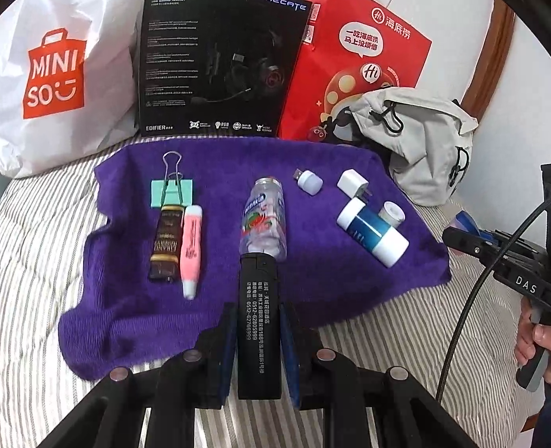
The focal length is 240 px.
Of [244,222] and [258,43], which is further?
[258,43]

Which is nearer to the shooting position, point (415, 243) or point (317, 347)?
point (317, 347)

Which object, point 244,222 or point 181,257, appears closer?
point 181,257

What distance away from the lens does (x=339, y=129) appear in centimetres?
36.2

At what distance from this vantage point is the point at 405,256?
10.11 inches

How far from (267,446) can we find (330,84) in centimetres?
40.6

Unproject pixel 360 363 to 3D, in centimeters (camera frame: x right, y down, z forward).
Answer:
(7.2, 11.0, 16.4)

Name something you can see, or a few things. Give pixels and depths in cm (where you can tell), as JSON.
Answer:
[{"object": "matt black cardboard box", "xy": [218, 64], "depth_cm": 26.3}, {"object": "mint binder clip", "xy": [172, 193], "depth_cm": 21.8}, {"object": "smooth black plastic lighter", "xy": [259, 325], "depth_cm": 10.7}, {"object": "clear glossy plastic bottle", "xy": [264, 222]}, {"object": "smooth pink plastic marker", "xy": [190, 246], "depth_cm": 18.3}, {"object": "crinkled white plastic bag", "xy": [60, 72]}]

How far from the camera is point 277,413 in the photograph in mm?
127

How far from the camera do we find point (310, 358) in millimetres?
75

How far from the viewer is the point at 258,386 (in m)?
0.091

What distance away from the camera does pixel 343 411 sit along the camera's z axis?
50 mm

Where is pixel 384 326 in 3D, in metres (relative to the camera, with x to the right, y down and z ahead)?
(0.102, 0.092, 0.192)

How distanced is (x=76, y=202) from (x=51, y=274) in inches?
3.72

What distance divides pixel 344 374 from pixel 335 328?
126 millimetres

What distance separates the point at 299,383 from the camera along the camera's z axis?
0.216 ft

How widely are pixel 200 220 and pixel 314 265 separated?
0.358 feet

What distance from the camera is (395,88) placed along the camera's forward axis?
0.903 feet
